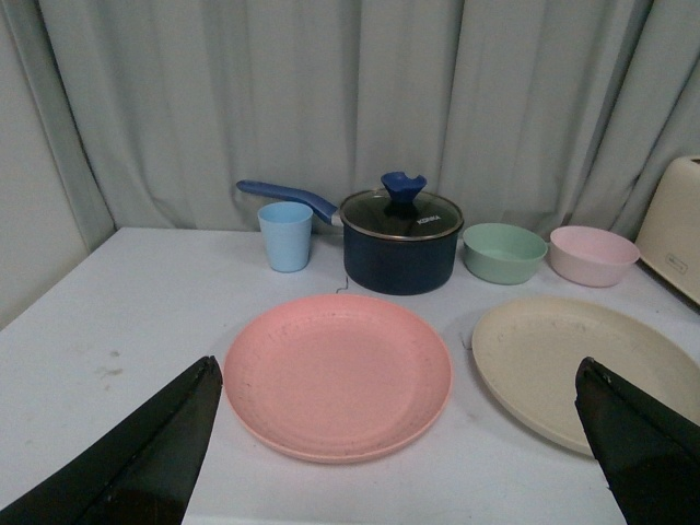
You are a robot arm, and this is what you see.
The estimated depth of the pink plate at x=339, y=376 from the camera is 45.2 cm.
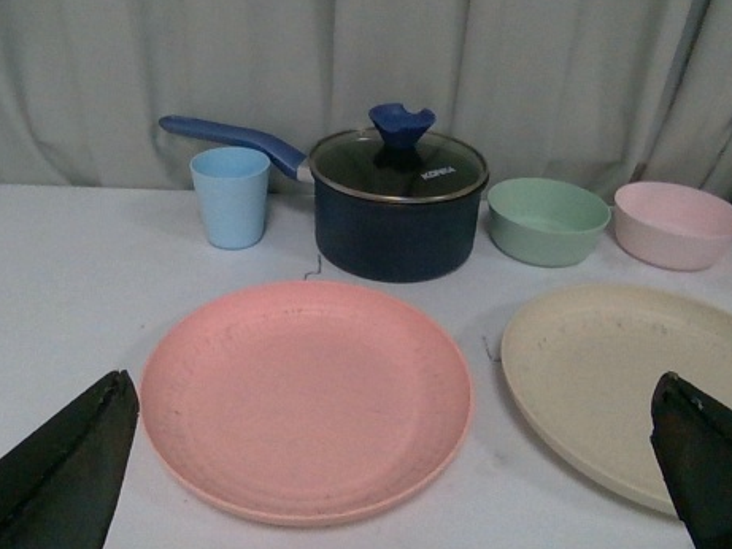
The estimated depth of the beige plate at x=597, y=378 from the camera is 49.0 cm.
